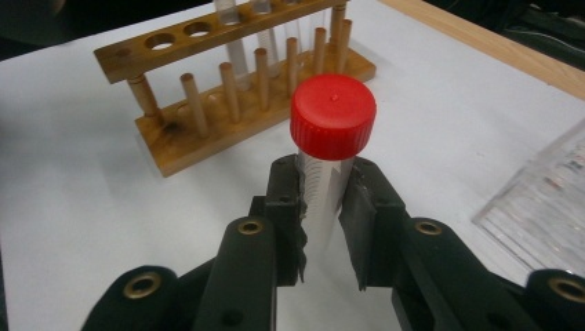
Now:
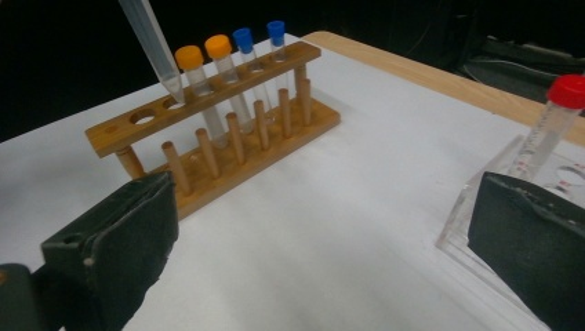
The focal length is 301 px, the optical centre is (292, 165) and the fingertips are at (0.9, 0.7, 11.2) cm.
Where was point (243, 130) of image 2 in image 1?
[269, 72]
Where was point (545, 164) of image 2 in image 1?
out of view
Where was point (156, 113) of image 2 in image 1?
[175, 40]
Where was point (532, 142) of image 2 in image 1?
out of view
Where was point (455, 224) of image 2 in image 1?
[502, 201]
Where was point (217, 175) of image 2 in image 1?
[237, 120]
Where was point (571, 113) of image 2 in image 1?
out of view
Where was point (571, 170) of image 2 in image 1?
out of view
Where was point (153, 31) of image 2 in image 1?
out of view
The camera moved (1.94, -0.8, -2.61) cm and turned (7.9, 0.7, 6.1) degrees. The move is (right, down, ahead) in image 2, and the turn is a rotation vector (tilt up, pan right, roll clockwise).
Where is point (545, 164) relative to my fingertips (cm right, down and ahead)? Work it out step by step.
In image 1: out of view, so can't triangulate
Depth by eye: about 20.4 cm
Right of the camera: about 17.4 cm
Down from the camera: about 0.0 cm
Offset = (right, down, depth) - fingertips = (17.4, 0.0, 20.4) - (0.9, 0.7, 11.2) = (16.5, -0.7, 9.2) cm
Would the fingertips close on that exact spot? no
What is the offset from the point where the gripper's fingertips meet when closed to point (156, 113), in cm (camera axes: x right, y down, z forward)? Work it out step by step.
In image 1: (175, 40)
Lens distortion: small, but the point shifts too little to triangulate reliably
Depth by eye: about 25.6 cm
Right of the camera = (x - centre x) * depth / focal length = (156 - 292) * 25.6 / 301 = -11.6 cm
Down from the camera = (y - centre y) * depth / focal length = (113 - 165) * 25.6 / 301 = -4.4 cm
Offset = (right, down, depth) - fingertips = (-11.6, -4.4, 25.6) - (0.9, 0.7, 11.2) = (-12.5, -5.1, 14.4) cm
Would the fingertips close on that exact spot? no
